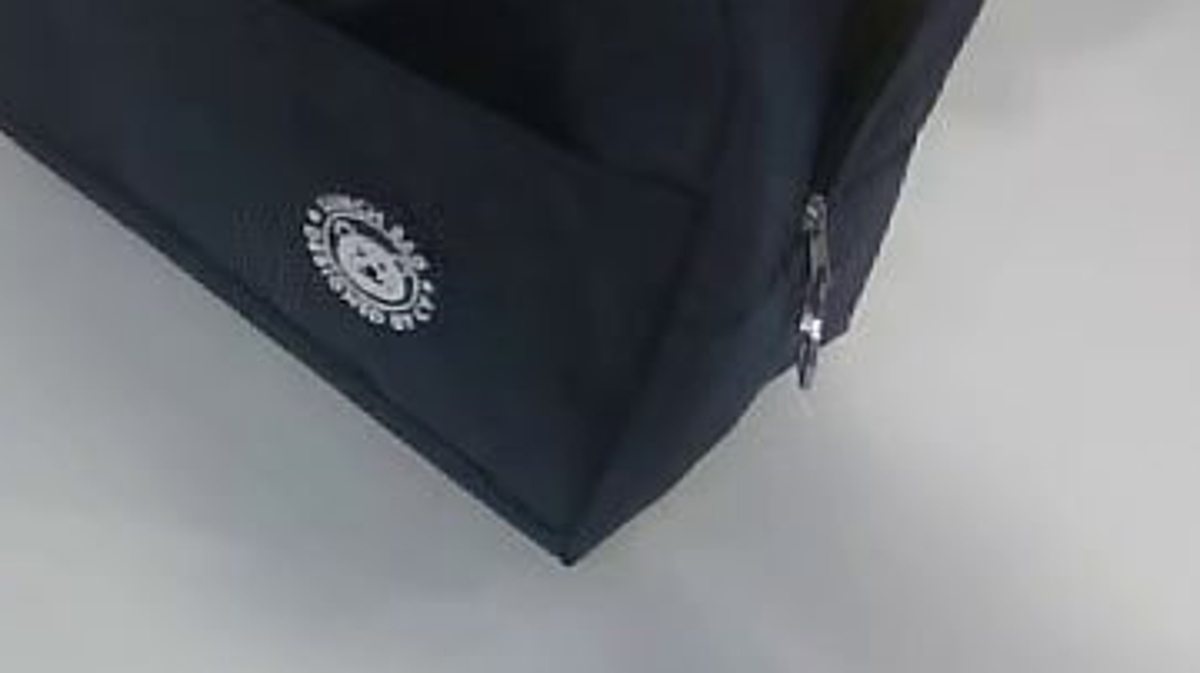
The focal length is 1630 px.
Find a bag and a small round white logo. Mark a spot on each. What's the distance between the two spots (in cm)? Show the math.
Bag: at (518, 84), depth ~ 30.2 cm
Small round white logo: at (371, 261), depth ~ 35.5 cm
Gap across the image ~ 4.4 cm
Depth gap = 35.5 - 30.2 = 5.3 cm
Straight-line distance = sqrt(gap across the image**2 + depth gap**2) = sqrt(4.4**2 + 5.3**2) = 6.9 cm
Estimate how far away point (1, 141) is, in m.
0.438
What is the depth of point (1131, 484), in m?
0.442
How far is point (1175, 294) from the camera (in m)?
0.471
